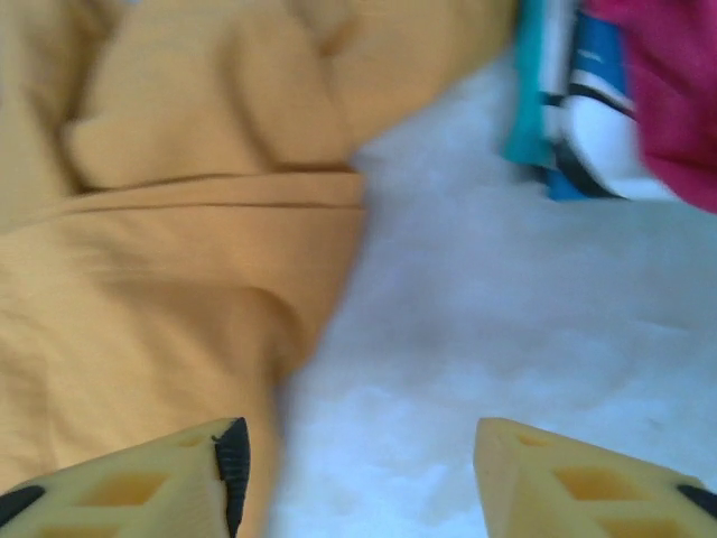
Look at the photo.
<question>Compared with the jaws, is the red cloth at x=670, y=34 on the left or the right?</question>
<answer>Right</answer>
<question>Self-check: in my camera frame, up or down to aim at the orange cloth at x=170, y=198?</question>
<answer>Up</answer>
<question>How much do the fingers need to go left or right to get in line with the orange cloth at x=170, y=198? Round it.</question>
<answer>Left 7 cm</answer>
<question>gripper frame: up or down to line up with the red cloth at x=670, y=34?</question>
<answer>Up</answer>
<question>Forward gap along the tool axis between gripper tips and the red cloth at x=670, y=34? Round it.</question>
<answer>7 cm</answer>
